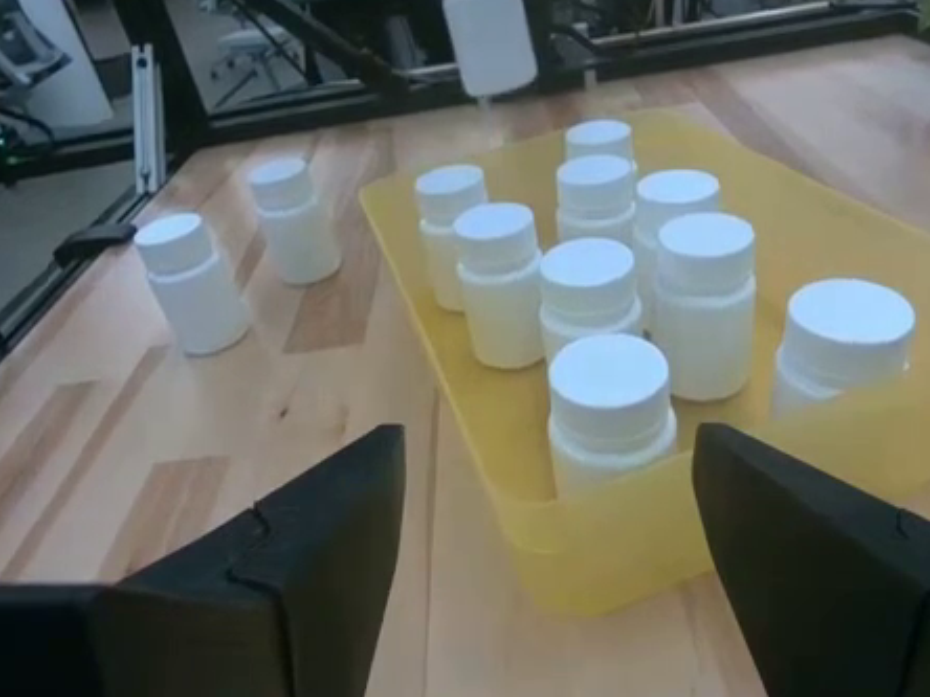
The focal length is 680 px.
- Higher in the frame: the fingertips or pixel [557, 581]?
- The fingertips
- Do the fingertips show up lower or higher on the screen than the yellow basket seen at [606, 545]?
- Higher
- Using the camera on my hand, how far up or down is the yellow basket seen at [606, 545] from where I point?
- 69 millimetres down
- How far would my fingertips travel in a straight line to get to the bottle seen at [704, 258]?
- 163 millimetres
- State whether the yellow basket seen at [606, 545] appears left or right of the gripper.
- Right
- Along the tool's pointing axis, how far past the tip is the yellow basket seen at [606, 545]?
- 64 millimetres
